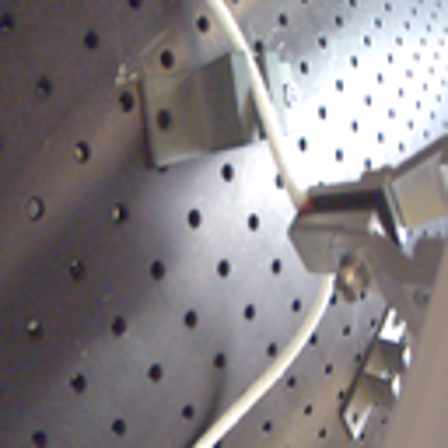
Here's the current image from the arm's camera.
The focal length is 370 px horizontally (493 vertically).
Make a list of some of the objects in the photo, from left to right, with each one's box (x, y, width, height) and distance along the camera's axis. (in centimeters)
- metal bracket: [144, 52, 154, 116]; 16.2 cm
- metal bracket: [340, 308, 73, 133]; 23.9 cm

